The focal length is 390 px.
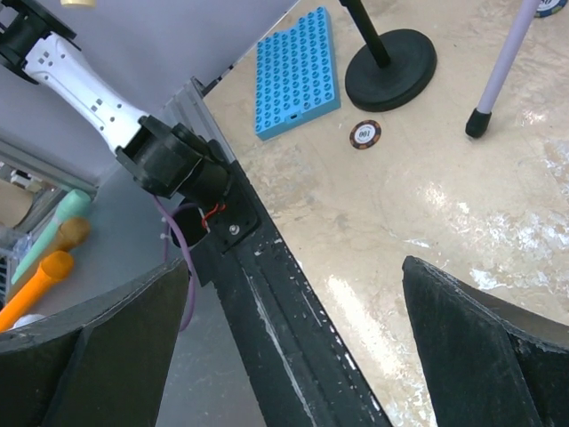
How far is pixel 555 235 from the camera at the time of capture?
313 mm

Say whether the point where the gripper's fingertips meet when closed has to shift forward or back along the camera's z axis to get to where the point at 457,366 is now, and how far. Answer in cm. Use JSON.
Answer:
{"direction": "back", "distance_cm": 5.2}

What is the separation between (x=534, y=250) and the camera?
12.47 inches

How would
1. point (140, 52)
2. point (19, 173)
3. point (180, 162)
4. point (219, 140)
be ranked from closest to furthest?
point (180, 162) < point (219, 140) < point (140, 52) < point (19, 173)

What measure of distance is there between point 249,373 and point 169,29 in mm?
568

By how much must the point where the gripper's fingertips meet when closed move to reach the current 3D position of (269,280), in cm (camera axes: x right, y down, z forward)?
(-2.0, 5.1, 30.8)

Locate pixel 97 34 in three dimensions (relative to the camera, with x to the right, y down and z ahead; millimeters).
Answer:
(-300, -287, 626)

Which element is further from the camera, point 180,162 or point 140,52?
point 140,52

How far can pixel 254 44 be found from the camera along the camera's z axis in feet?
2.433

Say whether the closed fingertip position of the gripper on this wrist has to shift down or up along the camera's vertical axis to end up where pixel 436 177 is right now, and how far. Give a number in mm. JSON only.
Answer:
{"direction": "up", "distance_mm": 65}

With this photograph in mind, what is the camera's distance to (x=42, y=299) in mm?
725

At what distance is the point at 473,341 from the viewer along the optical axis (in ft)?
0.287

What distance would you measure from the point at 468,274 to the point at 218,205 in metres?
0.331

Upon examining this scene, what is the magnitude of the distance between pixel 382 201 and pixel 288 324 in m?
0.168

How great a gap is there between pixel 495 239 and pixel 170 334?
0.309 m

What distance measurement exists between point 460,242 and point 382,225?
0.080m

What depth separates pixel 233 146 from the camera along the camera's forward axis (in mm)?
603

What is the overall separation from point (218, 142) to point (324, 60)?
20.5cm

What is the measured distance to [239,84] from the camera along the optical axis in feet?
2.159

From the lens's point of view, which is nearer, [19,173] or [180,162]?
[180,162]

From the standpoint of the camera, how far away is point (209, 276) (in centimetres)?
50.9

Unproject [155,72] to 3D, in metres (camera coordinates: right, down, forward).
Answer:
(-0.235, -0.256, 0.709)

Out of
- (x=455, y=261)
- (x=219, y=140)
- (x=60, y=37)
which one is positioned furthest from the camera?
(x=219, y=140)

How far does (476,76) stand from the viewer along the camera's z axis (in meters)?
0.412

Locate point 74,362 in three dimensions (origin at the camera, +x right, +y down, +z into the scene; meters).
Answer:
(-0.040, 0.029, 0.074)

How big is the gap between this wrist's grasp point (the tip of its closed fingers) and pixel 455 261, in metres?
0.254

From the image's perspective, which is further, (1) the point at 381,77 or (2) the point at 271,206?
(2) the point at 271,206
